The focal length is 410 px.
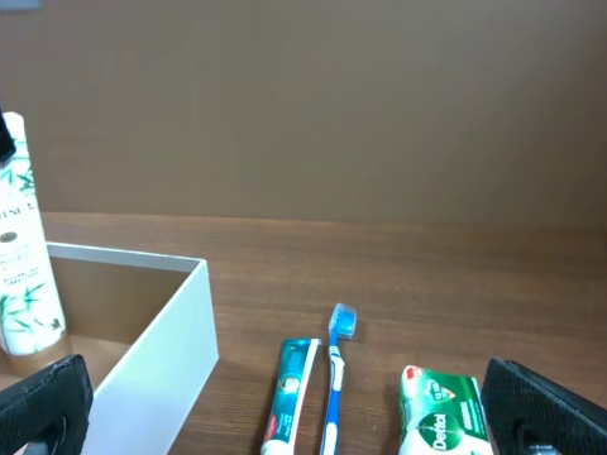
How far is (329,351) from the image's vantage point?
37.3 centimetres

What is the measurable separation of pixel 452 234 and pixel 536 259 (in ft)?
0.37

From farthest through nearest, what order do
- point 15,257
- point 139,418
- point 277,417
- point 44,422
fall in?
point 15,257
point 277,417
point 139,418
point 44,422

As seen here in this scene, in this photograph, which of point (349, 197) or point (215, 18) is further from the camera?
point (349, 197)

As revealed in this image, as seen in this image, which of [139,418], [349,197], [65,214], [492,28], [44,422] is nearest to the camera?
[44,422]

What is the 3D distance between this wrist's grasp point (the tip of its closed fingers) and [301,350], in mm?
274

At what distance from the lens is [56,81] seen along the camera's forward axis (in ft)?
1.88

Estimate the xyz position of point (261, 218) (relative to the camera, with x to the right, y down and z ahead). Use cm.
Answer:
(-6.7, -1.5, 64.6)

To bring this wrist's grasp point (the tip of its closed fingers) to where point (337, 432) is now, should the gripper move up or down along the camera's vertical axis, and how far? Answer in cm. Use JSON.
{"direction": "down", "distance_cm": 10.9}

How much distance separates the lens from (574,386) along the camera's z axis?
337mm

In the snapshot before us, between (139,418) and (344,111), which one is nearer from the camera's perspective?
(139,418)

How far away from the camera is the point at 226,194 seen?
632 mm

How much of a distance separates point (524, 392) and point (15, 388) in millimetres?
96

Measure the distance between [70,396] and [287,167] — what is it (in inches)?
20.99

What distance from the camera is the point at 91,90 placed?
574mm

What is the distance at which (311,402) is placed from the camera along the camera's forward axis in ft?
1.04

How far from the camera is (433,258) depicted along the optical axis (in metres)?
0.53

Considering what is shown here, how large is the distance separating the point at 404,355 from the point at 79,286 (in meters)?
0.30

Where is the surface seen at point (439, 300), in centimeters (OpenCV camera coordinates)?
(14.7, 7.9, 44.7)

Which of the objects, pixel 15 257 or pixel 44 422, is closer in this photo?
pixel 44 422

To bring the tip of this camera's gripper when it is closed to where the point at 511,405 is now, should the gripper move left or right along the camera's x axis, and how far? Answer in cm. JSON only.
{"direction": "right", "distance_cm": 4.5}

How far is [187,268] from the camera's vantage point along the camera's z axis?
1.059ft

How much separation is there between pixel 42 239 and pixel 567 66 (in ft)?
1.98

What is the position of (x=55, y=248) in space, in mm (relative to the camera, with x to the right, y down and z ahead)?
(-212, 18, 346)

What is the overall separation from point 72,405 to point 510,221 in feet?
2.09

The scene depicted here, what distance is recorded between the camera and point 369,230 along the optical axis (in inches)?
23.70

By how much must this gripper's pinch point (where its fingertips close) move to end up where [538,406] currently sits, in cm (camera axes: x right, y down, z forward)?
(4.5, -0.1, -1.9)
